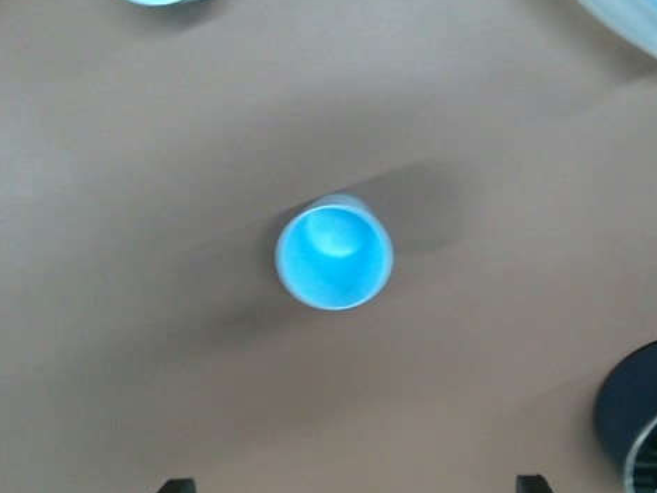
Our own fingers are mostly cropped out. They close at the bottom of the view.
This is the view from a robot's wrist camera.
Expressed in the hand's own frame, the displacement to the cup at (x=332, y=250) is 4 centimetres to the left, 6 centimetres up and 30 centimetres forward.
